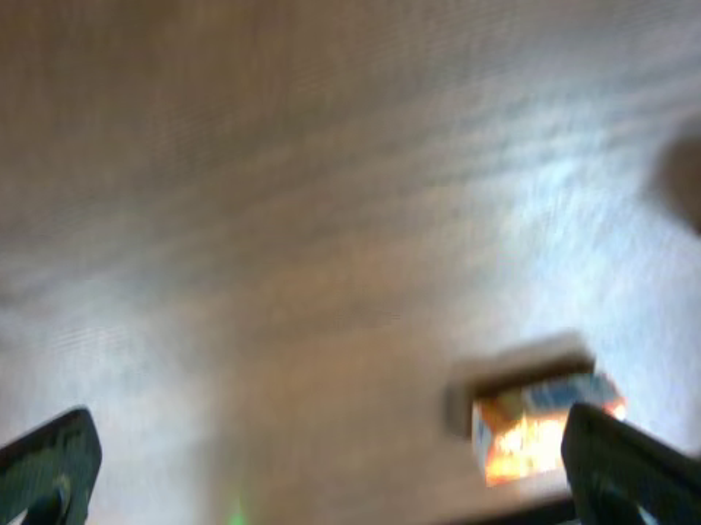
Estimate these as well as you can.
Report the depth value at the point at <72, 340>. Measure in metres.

0.184 metres.

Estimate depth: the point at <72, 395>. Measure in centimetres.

20.4 centimetres.

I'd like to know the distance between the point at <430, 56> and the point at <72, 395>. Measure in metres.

0.200 metres.

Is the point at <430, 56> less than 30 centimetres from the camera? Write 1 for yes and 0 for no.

1

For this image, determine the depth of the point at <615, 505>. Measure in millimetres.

84 millimetres.

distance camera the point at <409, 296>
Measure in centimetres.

20.1 centimetres.

